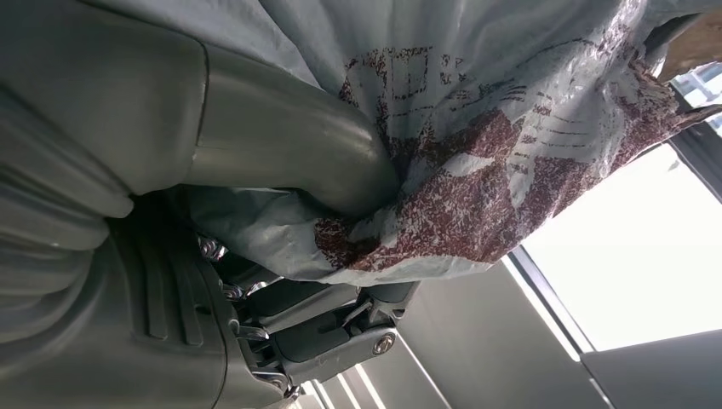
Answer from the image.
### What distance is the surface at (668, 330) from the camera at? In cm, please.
227.4 cm

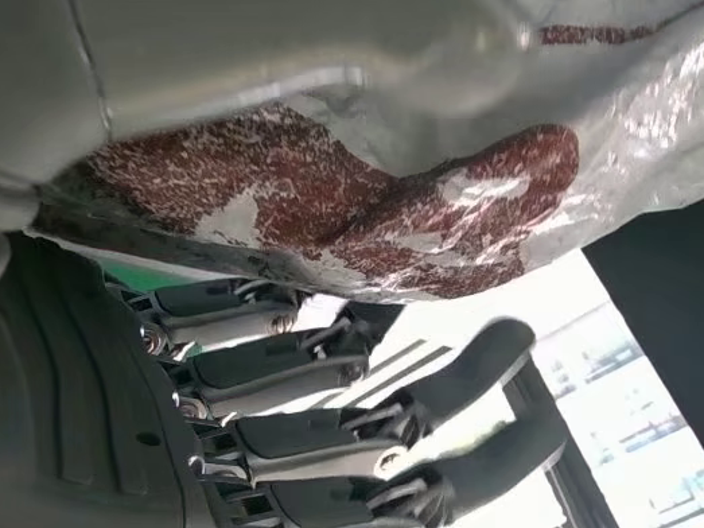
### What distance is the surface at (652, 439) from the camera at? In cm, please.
230.8 cm

